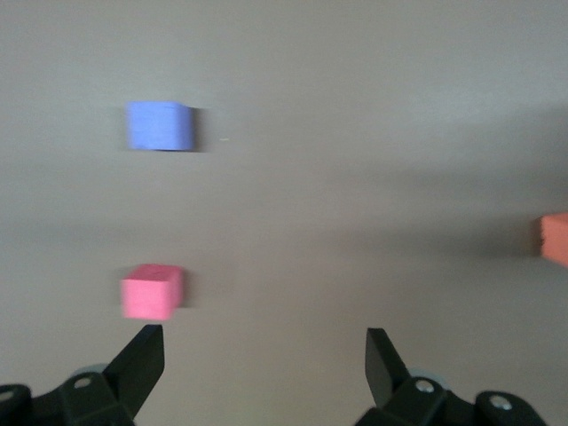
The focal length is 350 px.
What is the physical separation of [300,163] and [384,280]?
224mm

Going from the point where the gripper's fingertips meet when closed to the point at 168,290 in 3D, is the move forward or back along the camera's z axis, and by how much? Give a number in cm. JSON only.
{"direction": "forward", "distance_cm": 32.1}

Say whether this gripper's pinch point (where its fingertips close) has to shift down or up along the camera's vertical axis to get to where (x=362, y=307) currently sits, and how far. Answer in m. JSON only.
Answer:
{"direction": "down", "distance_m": 0.081}

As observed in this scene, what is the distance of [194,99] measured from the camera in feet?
1.567

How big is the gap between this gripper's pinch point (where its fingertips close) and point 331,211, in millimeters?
361

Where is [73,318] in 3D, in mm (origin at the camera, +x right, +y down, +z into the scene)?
(-348, 165, 555)

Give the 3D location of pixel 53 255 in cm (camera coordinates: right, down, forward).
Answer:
(-36.3, 6.0, 53.1)

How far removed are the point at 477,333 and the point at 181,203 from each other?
511 millimetres

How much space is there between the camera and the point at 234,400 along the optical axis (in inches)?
23.04

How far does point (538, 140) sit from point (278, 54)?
0.386m

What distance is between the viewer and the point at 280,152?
1.614ft

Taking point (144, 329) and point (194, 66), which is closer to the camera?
point (144, 329)

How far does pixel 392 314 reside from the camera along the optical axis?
54.6cm

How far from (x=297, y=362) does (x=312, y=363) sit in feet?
0.082

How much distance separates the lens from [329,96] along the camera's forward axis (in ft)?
1.555

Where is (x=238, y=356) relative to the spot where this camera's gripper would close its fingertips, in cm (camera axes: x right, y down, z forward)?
(-7.0, 16.8, 40.2)

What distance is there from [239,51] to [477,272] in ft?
1.570

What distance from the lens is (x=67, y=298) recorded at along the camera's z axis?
1.796ft

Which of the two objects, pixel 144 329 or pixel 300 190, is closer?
pixel 144 329

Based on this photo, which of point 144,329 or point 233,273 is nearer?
point 144,329

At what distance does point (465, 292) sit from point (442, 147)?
0.755 ft

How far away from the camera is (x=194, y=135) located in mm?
488

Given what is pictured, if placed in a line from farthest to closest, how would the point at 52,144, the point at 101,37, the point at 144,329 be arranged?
the point at 52,144 → the point at 101,37 → the point at 144,329

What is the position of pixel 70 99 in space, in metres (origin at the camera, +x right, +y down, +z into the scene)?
(-0.304, -0.164, 0.479)

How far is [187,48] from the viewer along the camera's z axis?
18.21 inches

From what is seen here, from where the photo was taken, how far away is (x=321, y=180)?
19.69 inches

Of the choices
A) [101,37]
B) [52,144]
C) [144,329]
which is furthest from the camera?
[52,144]
